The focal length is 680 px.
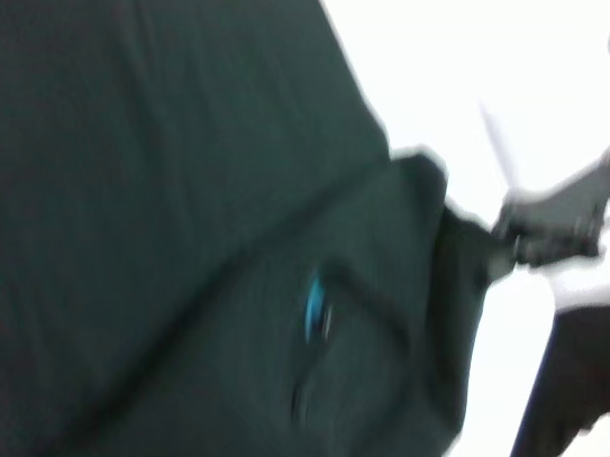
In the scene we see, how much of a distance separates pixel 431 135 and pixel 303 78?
263 mm

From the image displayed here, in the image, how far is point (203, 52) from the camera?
389 mm

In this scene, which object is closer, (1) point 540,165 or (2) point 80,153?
(2) point 80,153

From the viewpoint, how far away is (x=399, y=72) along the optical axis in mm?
698

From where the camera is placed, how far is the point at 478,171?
32.32 inches

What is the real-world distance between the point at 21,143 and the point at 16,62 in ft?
0.12

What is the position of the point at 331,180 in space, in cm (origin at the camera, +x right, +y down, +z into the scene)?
(1.8, -3.3, 46.6)

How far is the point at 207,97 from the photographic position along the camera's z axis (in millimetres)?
374

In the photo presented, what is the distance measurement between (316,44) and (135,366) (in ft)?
1.12

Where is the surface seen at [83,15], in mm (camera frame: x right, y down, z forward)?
(-100, -97, 312)

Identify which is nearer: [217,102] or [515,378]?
[217,102]

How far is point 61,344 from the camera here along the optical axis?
0.23m

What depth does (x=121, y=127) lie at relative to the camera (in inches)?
11.99

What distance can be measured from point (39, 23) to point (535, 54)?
72.2 centimetres

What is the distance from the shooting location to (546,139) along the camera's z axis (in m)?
0.89

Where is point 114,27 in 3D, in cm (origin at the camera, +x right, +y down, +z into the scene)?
(-9.1, -9.6, 32.7)

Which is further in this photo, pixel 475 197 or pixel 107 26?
pixel 475 197

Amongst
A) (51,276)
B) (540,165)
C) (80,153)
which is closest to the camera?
(51,276)

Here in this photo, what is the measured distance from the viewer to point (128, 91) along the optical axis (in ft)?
1.05

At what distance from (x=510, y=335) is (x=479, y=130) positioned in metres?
0.32

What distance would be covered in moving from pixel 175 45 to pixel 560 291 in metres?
0.71

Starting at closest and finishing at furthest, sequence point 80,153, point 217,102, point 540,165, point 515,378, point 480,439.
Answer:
point 80,153 → point 217,102 → point 480,439 → point 515,378 → point 540,165

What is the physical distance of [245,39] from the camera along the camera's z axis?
437 millimetres
